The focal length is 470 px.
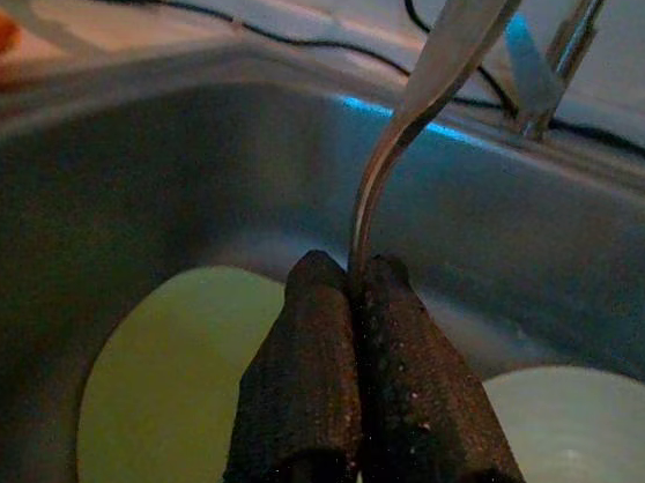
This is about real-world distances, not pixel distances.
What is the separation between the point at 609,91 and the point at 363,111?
22.1 cm

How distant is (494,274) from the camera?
1.313 feet

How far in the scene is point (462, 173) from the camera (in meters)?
0.38

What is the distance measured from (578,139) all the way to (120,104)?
369mm

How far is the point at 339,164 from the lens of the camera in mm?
401

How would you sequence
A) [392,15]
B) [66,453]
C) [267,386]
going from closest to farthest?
[267,386] < [66,453] < [392,15]

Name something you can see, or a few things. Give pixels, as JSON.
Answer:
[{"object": "spoon", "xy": [431, 84]}, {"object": "green plate", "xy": [178, 398]}]

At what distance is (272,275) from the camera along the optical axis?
41.5cm

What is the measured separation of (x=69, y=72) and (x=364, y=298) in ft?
0.92

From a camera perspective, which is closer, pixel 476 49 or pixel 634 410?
pixel 476 49

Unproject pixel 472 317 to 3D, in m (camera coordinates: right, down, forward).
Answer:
(0.133, 0.067, 0.416)

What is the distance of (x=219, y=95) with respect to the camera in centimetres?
34.6

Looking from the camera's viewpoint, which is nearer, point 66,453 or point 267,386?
point 267,386

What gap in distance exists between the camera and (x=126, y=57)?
331 millimetres

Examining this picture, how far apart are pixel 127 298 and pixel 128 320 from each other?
0.02 metres

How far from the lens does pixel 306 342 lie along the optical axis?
0.215 ft

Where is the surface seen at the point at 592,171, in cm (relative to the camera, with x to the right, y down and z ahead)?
(20.8, -5.4, 36.0)

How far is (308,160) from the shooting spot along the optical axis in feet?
1.31
